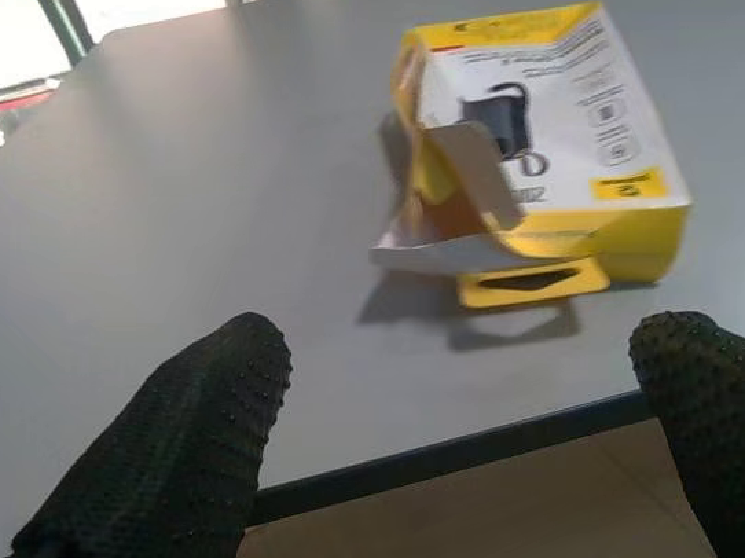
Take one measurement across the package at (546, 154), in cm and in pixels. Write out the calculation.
True size ≈ 9.7 cm
Opposite edges: (408, 174), (667, 137)
Apparent size = sqrt((667 - 408)^2 + (174 - 137)^2) = 262 px
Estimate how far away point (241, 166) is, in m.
0.333
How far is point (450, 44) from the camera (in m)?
0.286
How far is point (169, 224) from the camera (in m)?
0.293
